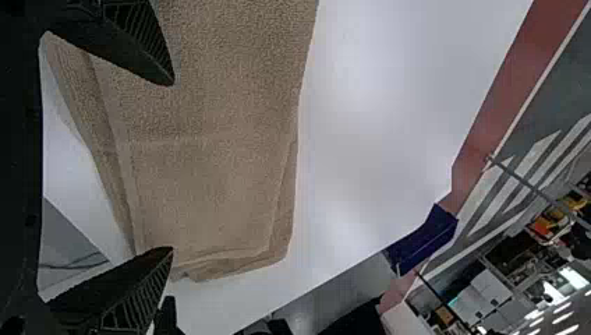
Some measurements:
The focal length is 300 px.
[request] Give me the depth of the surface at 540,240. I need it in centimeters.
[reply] 701.4 centimeters
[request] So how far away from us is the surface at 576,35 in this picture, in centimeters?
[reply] 243.7 centimeters
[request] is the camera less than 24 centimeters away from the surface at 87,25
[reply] yes
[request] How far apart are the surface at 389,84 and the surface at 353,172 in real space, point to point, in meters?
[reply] 0.147 meters
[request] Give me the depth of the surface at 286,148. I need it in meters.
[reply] 0.313 meters
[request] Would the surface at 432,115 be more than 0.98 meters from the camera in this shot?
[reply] no
